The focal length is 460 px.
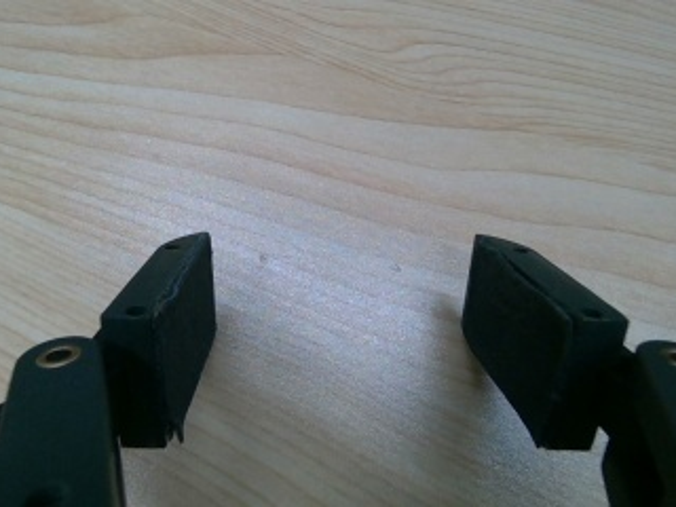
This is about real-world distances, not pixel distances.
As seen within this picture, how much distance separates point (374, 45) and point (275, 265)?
9.0 cm

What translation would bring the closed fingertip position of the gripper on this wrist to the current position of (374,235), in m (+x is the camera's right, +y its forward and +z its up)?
(0.009, 0.007, 0.011)

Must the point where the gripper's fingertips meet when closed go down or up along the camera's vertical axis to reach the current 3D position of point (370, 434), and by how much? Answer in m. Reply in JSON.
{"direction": "down", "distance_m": 0.031}

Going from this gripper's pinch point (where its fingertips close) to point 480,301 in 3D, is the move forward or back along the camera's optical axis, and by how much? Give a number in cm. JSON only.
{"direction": "back", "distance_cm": 2.4}

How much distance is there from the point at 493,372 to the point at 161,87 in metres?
0.12

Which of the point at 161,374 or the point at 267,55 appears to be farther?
the point at 267,55

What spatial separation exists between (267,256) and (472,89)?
87 mm

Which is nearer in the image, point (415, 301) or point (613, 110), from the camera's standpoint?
point (415, 301)

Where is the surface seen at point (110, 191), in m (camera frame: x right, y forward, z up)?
(-0.062, 0.120, 0.017)

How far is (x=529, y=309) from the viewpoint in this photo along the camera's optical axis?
0.08m

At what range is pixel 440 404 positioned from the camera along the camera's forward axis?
0.10 meters

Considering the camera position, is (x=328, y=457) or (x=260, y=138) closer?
(x=328, y=457)

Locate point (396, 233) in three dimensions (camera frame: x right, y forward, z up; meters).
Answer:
(0.015, 0.120, 0.005)

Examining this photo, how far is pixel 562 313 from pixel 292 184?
0.08 m

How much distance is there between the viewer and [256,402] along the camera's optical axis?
0.318 feet

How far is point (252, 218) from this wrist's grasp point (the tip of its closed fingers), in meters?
0.03

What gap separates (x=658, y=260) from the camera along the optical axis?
12.2cm

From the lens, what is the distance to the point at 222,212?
12.0 centimetres

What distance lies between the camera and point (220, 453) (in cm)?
9.2

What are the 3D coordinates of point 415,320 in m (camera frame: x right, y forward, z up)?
(0.018, 0.109, -0.016)

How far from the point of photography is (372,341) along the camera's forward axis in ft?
0.35

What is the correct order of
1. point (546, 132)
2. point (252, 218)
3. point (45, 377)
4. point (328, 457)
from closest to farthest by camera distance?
point (45, 377)
point (328, 457)
point (252, 218)
point (546, 132)

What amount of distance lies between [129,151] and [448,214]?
91 millimetres

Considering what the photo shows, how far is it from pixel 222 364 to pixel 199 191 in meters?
0.05

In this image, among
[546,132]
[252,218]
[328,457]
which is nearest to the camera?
[328,457]

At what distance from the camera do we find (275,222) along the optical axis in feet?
0.39

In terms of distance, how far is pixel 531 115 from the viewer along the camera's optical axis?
145 mm
